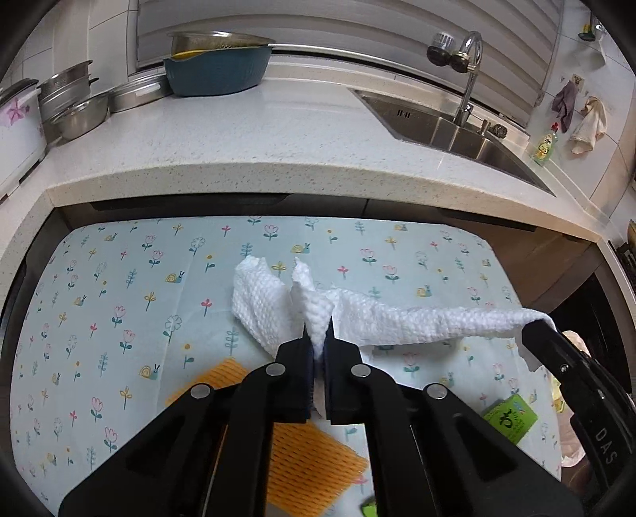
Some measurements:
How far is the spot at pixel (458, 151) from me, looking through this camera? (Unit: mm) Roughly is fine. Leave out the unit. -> 697
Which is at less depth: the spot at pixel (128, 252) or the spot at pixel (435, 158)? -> spot at pixel (128, 252)
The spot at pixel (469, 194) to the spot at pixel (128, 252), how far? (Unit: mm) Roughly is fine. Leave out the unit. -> 447
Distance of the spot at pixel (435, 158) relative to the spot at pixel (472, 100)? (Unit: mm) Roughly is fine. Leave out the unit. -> 752
